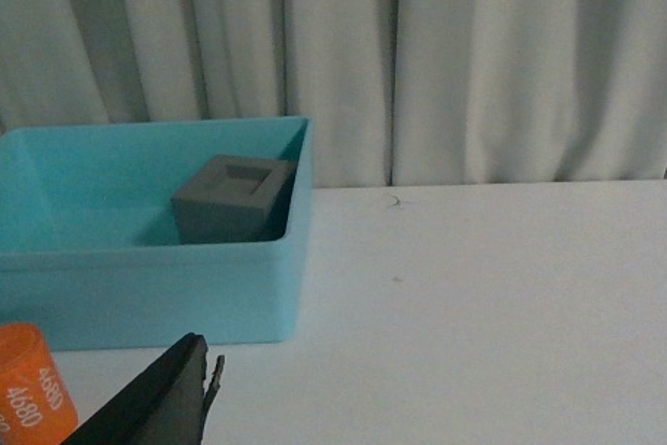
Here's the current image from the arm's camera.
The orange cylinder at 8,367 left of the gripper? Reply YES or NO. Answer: YES
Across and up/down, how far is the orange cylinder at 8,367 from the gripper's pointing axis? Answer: 22.8 centimeters to the left; 18.9 centimeters down
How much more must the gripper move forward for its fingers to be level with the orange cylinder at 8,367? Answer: about 17.6 centimeters
